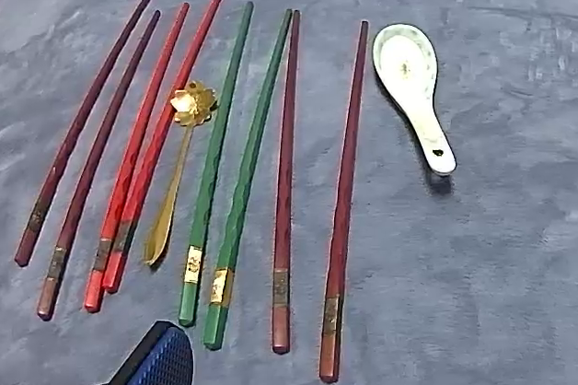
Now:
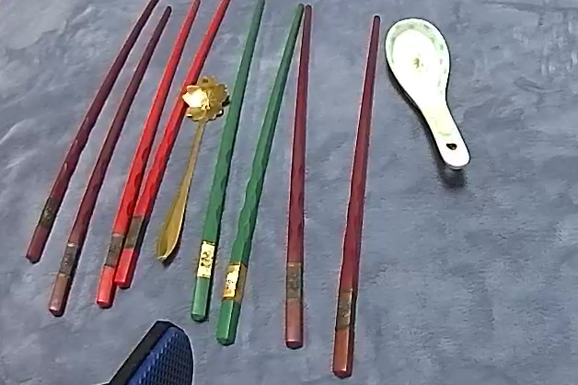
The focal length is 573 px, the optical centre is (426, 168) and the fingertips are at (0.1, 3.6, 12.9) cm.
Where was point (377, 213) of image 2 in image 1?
[364, 218]
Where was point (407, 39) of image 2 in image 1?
[394, 44]
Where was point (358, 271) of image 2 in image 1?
[344, 276]
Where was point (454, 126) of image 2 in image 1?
[441, 132]
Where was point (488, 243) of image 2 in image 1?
[473, 249]
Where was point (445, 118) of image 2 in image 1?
[432, 124]
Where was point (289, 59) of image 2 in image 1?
[277, 64]
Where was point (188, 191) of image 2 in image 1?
[175, 196]
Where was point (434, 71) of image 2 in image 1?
[422, 77]
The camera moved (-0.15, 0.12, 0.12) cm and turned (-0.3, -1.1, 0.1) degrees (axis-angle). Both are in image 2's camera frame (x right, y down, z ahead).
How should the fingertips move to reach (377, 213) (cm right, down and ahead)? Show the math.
Same point in image 1: (364, 218)
Lens distortion: small
Without the rotation = (364, 218) rotated by (0.3, 1.1, -0.1) degrees = (375, 215)
Disparity in x = 375 - 377 = -2 px, too small to triangulate
Estimated depth: about 28.6 cm
Right of the camera = (x - centre x) * depth / focal length = (377 - 426) * 28.6 / 573 = -2.4 cm
Down from the camera = (y - centre y) * depth / focal length = (213 - 168) * 28.6 / 573 = 2.2 cm
Offset = (right, down, depth) - fingertips = (-2.4, 2.2, 28.6) - (0.1, 3.6, 12.9) = (-2.5, -1.4, 15.7) cm
Between the fingers? no
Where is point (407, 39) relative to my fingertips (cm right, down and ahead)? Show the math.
Same point in image 1: (394, 44)
Lens distortion: small
Without the rotation = (394, 44) rotated by (0.3, 1.1, -0.1) degrees = (405, 41)
Disparity in x = 405 - 407 = -2 px, too small to triangulate
Estimated depth: about 34.5 cm
Right of the camera = (x - centre x) * depth / focal length = (407 - 426) * 34.5 / 573 = -1.1 cm
Down from the camera = (y - centre y) * depth / focal length = (39 - 168) * 34.5 / 573 = -7.8 cm
Offset = (right, down, depth) - fingertips = (-1.1, -7.8, 34.5) - (0.1, 3.6, 12.9) = (-1.2, -11.4, 21.6) cm
Between the fingers? no
